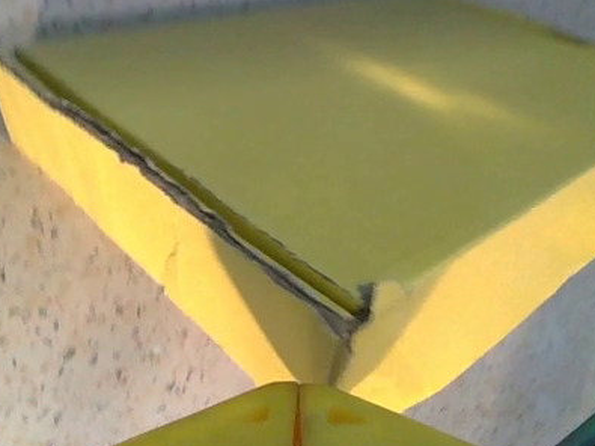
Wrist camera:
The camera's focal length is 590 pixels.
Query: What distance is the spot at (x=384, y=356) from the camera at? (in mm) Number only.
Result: 105
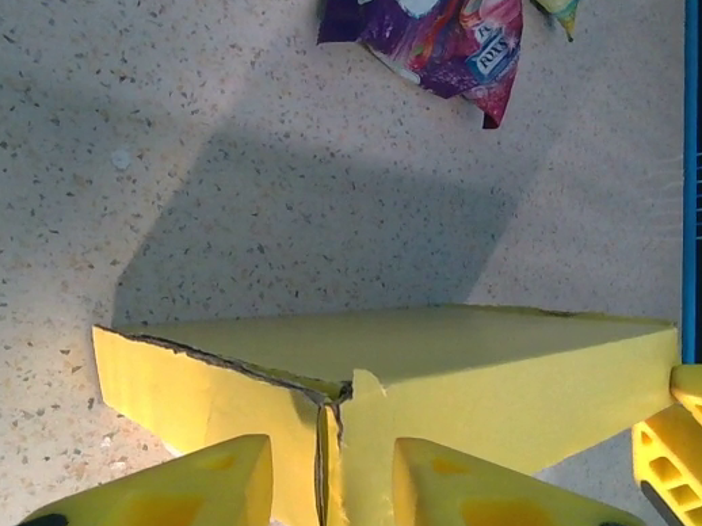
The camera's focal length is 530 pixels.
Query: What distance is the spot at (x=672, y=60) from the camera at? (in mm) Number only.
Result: 630
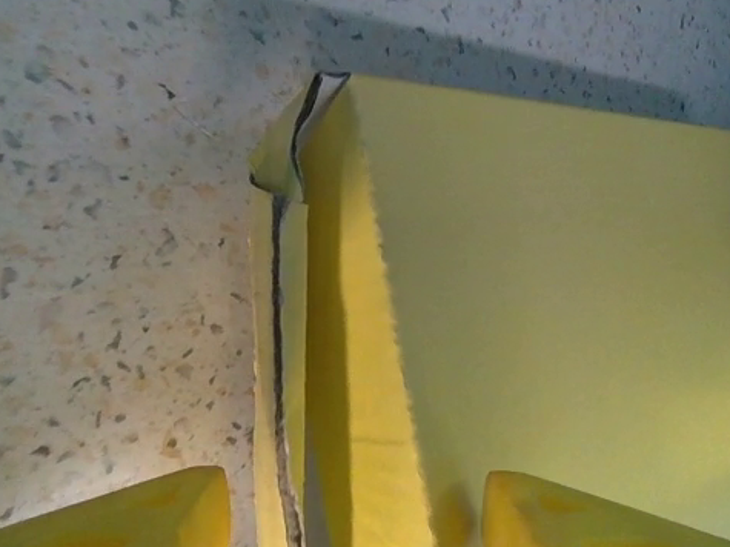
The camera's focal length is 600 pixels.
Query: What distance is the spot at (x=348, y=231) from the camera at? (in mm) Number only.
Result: 101
